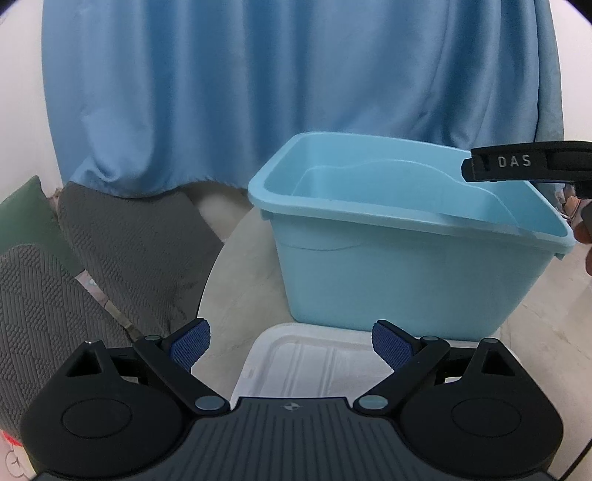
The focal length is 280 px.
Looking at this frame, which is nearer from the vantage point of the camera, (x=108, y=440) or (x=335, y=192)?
(x=108, y=440)

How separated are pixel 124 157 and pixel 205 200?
37.1 centimetres

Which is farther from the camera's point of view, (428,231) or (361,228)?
(361,228)

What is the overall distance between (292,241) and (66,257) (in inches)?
27.73

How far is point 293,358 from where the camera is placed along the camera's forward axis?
0.279 m

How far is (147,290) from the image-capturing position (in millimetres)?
636

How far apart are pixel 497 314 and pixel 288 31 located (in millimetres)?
704

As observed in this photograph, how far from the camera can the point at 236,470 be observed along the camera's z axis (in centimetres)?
4.0

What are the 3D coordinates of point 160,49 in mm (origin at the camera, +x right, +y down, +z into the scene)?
(-340, -525, 497)

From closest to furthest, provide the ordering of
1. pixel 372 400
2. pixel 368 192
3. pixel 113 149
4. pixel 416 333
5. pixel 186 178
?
1. pixel 372 400
2. pixel 416 333
3. pixel 368 192
4. pixel 113 149
5. pixel 186 178

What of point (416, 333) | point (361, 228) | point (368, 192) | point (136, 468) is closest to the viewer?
point (136, 468)

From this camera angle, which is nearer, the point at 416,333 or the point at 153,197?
the point at 416,333

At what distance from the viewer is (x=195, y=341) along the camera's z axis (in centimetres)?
11.8

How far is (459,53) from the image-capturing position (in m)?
0.434

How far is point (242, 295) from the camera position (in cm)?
37.0

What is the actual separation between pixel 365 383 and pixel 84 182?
27.36 inches

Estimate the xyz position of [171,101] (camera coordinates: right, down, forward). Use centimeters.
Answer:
(-32.6, -40.7, 60.0)

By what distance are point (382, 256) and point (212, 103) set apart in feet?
2.034

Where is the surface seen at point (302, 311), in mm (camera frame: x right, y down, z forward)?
(9, 61, 306)

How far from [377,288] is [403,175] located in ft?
0.635

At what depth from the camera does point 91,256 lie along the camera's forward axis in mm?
502

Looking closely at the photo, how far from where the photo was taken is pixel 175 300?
727 mm

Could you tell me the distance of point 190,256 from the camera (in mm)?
804
